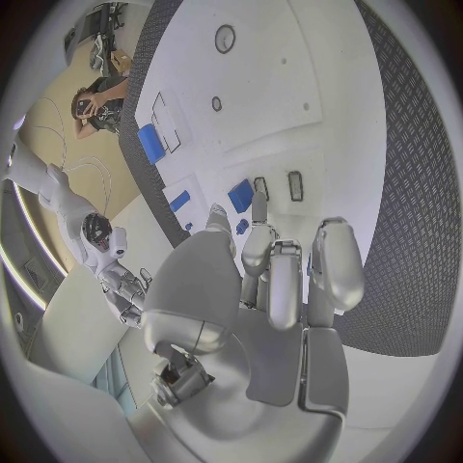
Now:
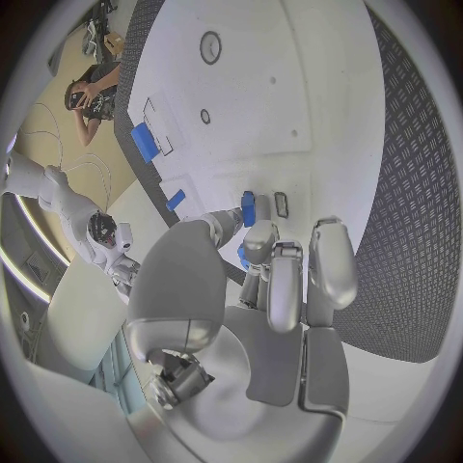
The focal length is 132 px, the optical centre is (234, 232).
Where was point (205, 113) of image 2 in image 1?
[217, 100]
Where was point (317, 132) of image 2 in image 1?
[326, 105]
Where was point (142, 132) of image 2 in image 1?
[148, 133]
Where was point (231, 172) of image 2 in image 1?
[240, 160]
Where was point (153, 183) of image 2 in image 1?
[156, 192]
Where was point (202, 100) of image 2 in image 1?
[214, 89]
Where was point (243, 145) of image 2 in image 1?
[255, 126]
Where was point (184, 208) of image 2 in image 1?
[188, 213]
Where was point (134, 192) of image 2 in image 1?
[136, 208]
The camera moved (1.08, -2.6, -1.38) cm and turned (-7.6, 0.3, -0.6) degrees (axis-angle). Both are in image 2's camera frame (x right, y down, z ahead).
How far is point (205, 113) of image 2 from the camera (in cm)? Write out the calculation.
In image 1: (217, 100)
Lens distortion: too large to triangulate
Depth ≈ 10.3 cm
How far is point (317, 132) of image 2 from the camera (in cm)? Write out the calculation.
In image 1: (326, 105)
Lens distortion: too large to triangulate
Depth ≈ 6.6 cm
